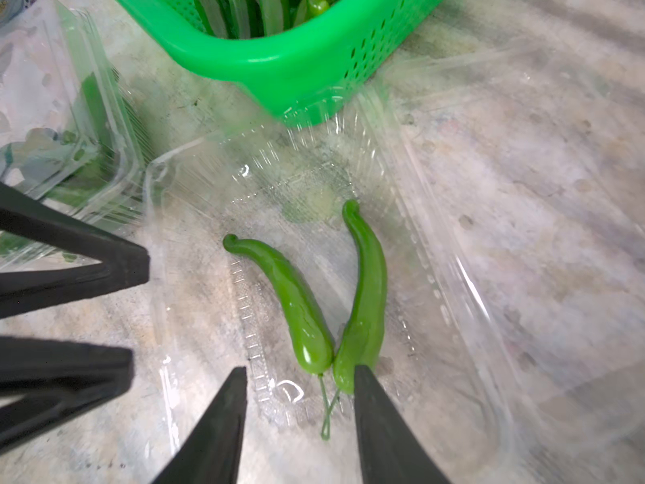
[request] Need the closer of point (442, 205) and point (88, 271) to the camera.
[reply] point (88, 271)
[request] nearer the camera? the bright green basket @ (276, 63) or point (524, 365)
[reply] the bright green basket @ (276, 63)
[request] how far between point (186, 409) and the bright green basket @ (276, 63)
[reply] 188 millimetres
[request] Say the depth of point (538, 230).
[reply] 166 millimetres
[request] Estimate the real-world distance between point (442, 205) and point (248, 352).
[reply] 149 millimetres
